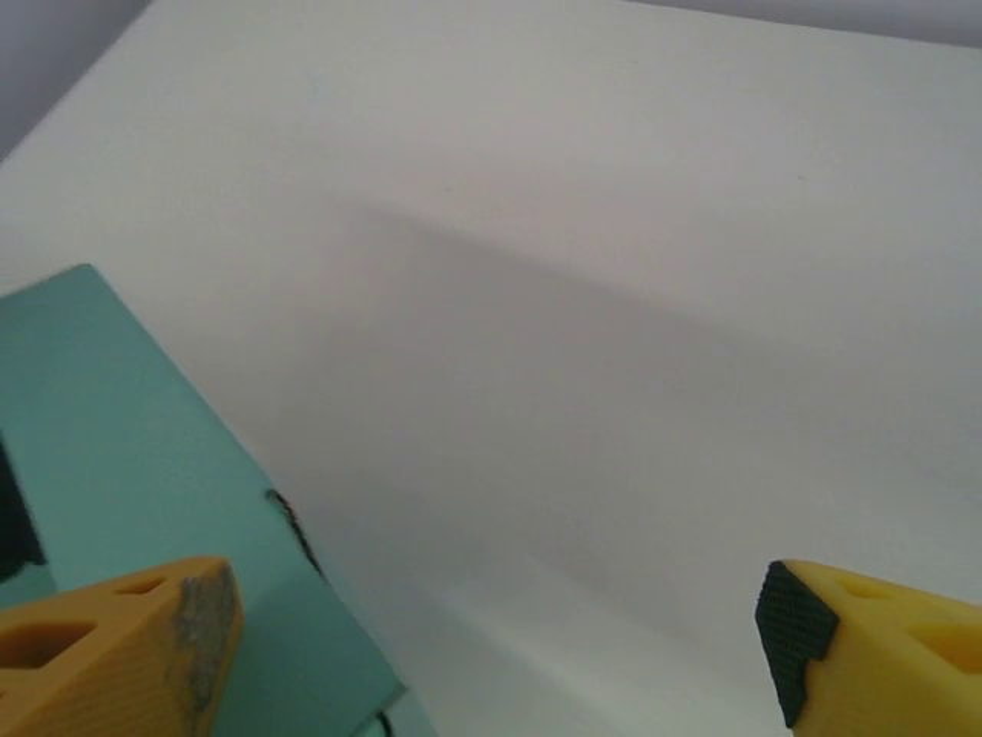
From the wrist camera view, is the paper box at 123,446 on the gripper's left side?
yes

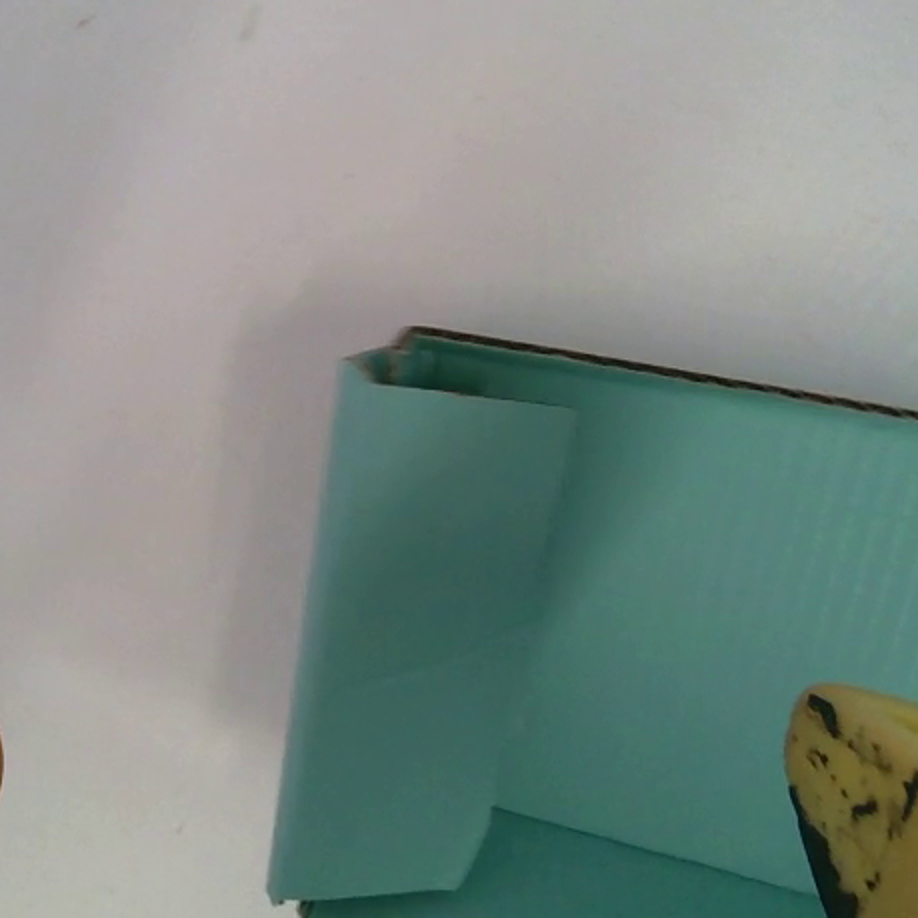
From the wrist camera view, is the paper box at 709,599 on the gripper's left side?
no

